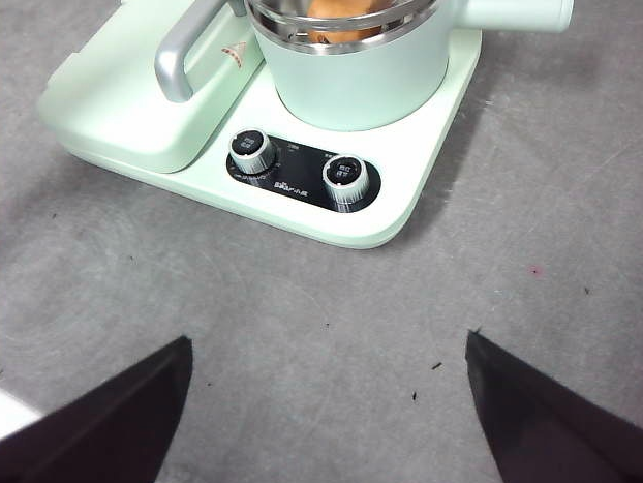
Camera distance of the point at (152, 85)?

That's 40.3 cm.

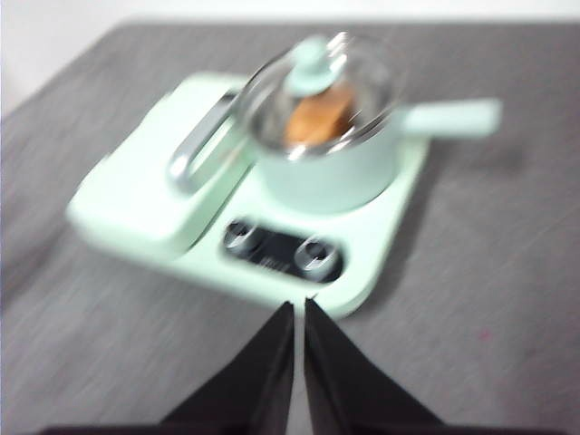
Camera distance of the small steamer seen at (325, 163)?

That's 35.7 cm.

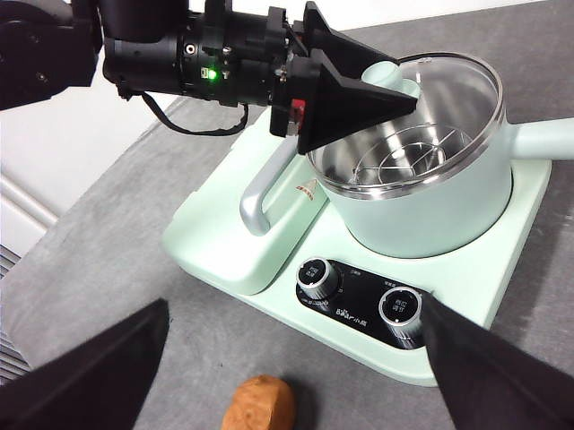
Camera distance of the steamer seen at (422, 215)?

That's 29.7 cm.

